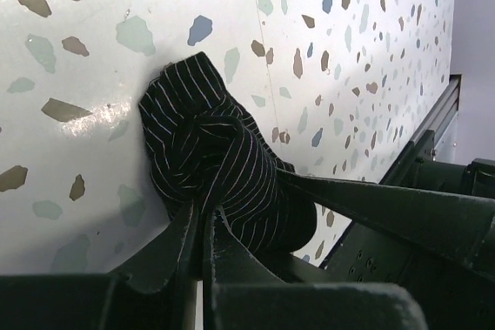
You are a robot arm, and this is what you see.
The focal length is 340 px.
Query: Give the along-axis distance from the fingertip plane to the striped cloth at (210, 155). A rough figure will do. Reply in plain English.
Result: Projected onto the approach axis, the distance from the fingertips to the striped cloth at (210, 155) comes to 2 cm.
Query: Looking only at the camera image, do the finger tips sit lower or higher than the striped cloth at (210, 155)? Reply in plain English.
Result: In the camera image, the finger tips appear lower than the striped cloth at (210, 155).
